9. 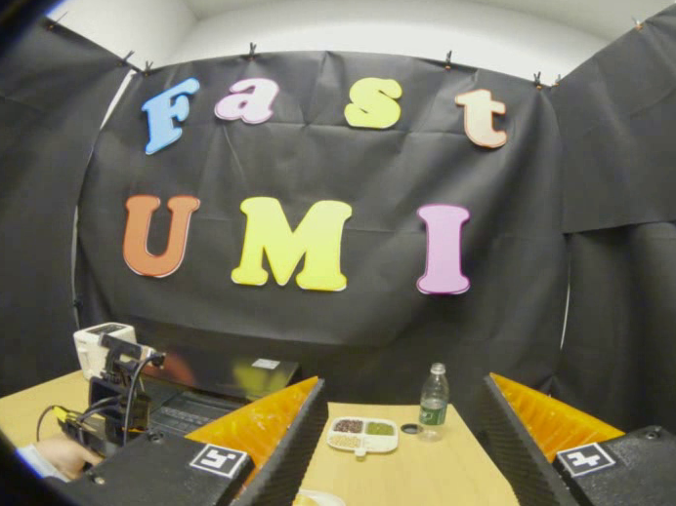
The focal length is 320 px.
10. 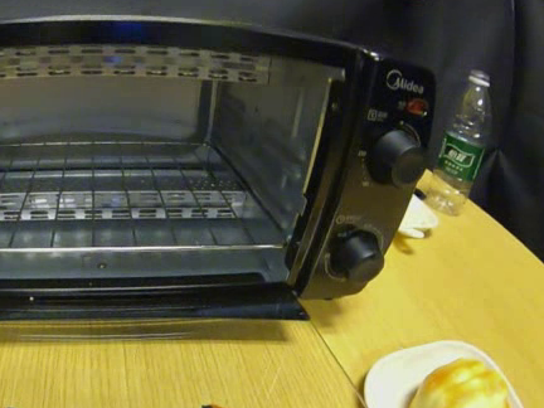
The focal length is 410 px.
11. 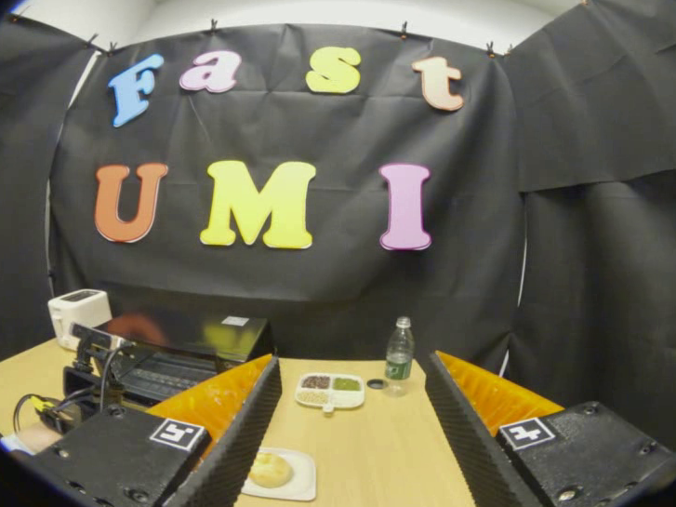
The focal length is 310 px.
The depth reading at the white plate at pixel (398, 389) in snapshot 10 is 22.3 cm.
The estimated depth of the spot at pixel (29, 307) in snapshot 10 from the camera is 18.1 cm.
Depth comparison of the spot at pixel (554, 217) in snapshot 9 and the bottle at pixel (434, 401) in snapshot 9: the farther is the spot at pixel (554, 217) in snapshot 9.
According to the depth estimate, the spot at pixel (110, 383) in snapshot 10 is 17.9 cm from the camera.
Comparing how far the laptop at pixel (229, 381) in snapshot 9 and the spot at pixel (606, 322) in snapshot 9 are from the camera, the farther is the spot at pixel (606, 322) in snapshot 9.
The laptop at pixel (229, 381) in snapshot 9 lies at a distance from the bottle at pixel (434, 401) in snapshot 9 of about 43.5 cm.
